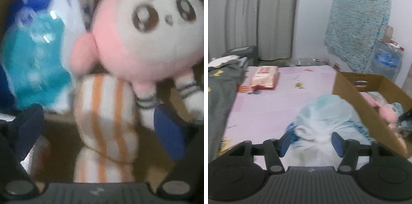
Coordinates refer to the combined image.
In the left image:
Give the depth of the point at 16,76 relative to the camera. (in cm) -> 22.8 centimeters.
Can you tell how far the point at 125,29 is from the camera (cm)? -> About 17.7 centimeters.
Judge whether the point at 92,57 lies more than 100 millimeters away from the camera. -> Yes
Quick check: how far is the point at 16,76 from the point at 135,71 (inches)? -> approx 4.2 inches
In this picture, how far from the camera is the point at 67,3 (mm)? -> That's 226 millimeters.
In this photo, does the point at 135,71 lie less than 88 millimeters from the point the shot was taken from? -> No
